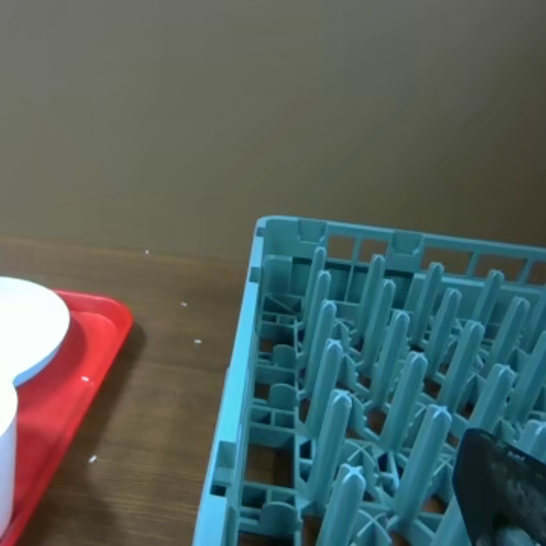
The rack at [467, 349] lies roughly 0.32 m from the fingertips.
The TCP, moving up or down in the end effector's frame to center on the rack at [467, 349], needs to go 0.13 m down.
